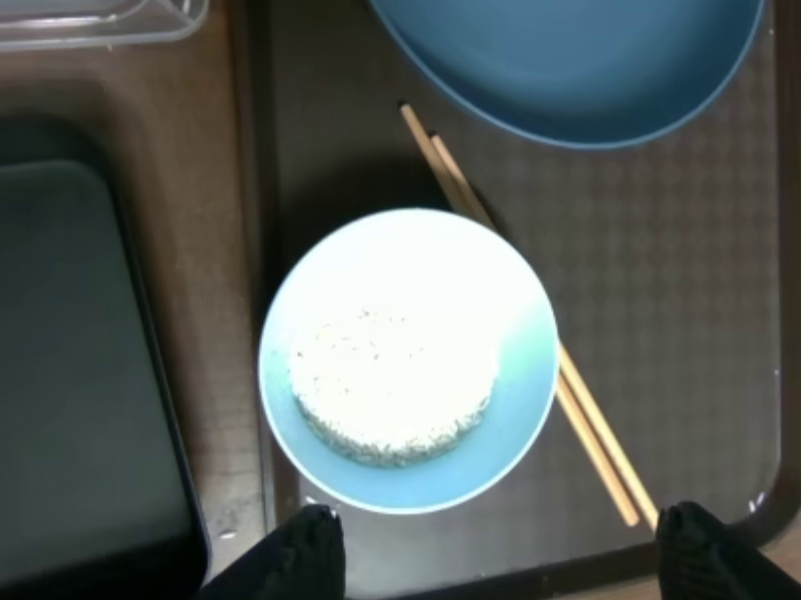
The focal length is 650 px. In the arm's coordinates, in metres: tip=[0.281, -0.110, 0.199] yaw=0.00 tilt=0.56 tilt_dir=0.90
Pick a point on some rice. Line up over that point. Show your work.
Rice: at (394, 371)
Going straight down, the gripper lands at: (323, 375)
Gap right in the picture ~ 0.031 m
Gap up in the picture ~ 0.001 m
Picture right, in the arm's axes = (cos(yaw), sin(yaw)) = (cos(0.00), sin(0.00)) = (1.000, 0.000)
Picture up, in the arm's axes = (-sin(yaw), cos(yaw)) = (0.000, 1.000)
Move = gap right * picture right + gap up * picture up = 0.031 * (1.000, 0.000) + 0.001 * (0.000, 1.000) = (0.031, 0.001) m
Goal = tip + move = (0.281, -0.110) + (0.031, 0.001) = (0.312, -0.109) m
Distance to move = sqrt(0.031**2 + 0.001**2) = 0.031 m
Lined up before moving (within 0.02 m)? 0.031 >= 0.02, so no
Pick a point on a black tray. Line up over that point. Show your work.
Black tray: at (30, 547)
Going straight down, the gripper lands at: (323, 375)
Gap right in the picture ~ -0.110 m
Gap up in the picture ~ -0.066 m
Picture right, in the arm's axes = (cos(yaw), sin(yaw)) = (cos(0.00), sin(0.00)) = (1.000, 0.000)
Picture up, in the arm's axes = (-sin(yaw), cos(yaw)) = (0.000, 1.000)
Move = gap right * picture right + gap up * picture up = -0.110 * (1.000, 0.000) + (-0.066) * (0.000, 1.000) = (-0.110, -0.066) m
Goal = tip + move = (0.281, -0.110) + (-0.110, -0.066) = (0.171, -0.176) m
Distance to move = sqrt((-0.110)**2 + (-0.066)**2) = 0.128 m
Lined up before moving (within 0.02 m)? 0.128 >= 0.02, so no
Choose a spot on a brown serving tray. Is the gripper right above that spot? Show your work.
Brown serving tray: at (660, 229)
Going straight down, the gripper lands at: (323, 375)
Gap right in the picture ~ 0.174 m
Gap up in the picture ~ 0.071 m
Picture right, in the arm's axes = (cos(yaw), sin(yaw)) = (cos(0.00), sin(0.00)) = (1.000, 0.000)
Picture up, in the arm's axes = (-sin(yaw), cos(yaw)) = (0.000, 1.000)
Move = gap right * picture right + gap up * picture up = 0.174 * (1.000, 0.000) + 0.071 * (0.000, 1.000) = (0.174, 0.071) m
Goal = tip + move = (0.281, -0.110) + (0.174, 0.071) = (0.455, -0.039) m
Distance to move = sqrt(0.174**2 + 0.071**2) = 0.188 m
Lined up (within 0.02 m)? 0.188 >= 0.02, so no
